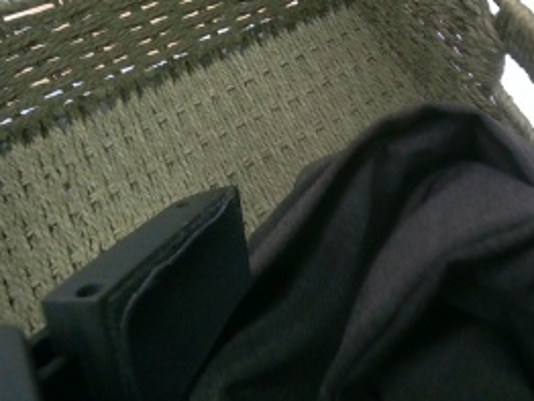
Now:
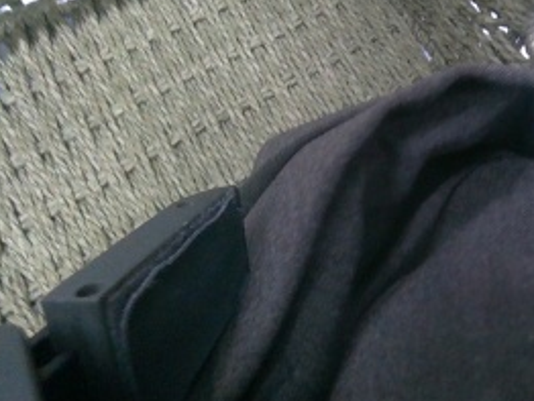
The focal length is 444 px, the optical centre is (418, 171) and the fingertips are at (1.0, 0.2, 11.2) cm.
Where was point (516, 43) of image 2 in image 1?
[486, 94]
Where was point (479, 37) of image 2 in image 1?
[462, 90]
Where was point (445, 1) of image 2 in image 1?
[436, 63]
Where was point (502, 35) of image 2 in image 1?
[476, 88]
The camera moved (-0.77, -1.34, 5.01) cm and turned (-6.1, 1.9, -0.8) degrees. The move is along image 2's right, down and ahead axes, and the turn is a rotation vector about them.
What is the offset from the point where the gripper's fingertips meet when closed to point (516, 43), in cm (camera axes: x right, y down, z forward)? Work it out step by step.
In image 1: (486, 94)
Lens distortion: small
Corrected for the turn = (486, 94) rotated by (6.1, -1.9, 0.8) degrees = (474, 46)
Disparity in x = 474 − 516 = -42 px
Pixels from centre = 474 − 418 = 56 px
Depth = (focal length × move right − pixels from centre × move ahead) ÷ disparity = (444 × (-0.77) − 56 × 5.01) ÷ (-42) = (-341.88 − 280.56) ÷ (-42) = -622.44 ÷ (-42) = 14.8 cm
Right of the camera = (x − centre x) × depth ÷ focal length = (516 − 418) × 14.8 ÷ 444 = 3.3 cm
Down from the camera = (y − centre y) × depth ÷ focal length = (43 − 171) × 14.8 ÷ 444 = -4.3 cm
From the fingertips = (right, down, depth) − fingertips = (3.3, -4.3, 14.8) − (1.0, 0.2, 11.2) = (2.3, -4.5, 3.6) cm
Would closing now pinch that exact spot? no
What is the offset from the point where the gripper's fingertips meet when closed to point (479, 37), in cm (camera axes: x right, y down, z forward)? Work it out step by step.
In image 1: (462, 90)
Lens distortion: small
Corrected for the turn = (462, 90) rotated by (6.1, -1.9, 0.8) degrees = (450, 41)
Disparity in x = 450 − 479 = -29 px
Pixels from centre = 450 − 418 = 32 px
Depth = (focal length × move right − pixels from centre × move ahead) ÷ disparity = (444 × (-0.77) − 32 × 5.01) ÷ (-29) = (-341.88 − 160.32) ÷ (-29) = -502.2 ÷ (-29) = 17.3 cm
Right of the camera = (x − centre x) × depth ÷ focal length = (479 − 418) × 17.3 ÷ 444 = 2.4 cm
Down from the camera = (y − centre y) × depth ÷ focal length = (37 − 171) × 17.3 ÷ 444 = -5.2 cm
From the fingertips = (right, down, depth) − fingertips = (2.4, -5.2, 17.3) − (1.0, 0.2, 11.2) = (1.4, -5.4, 6.1) cm
Would closing now pinch that exact spot? no
